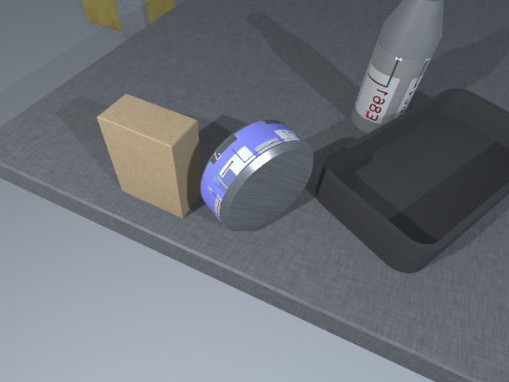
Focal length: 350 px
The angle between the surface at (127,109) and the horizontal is 0 degrees.
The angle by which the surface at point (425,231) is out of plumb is 90 degrees.
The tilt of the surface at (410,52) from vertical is 0 degrees.
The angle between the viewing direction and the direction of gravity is 41 degrees.
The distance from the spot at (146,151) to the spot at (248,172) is 76 mm.
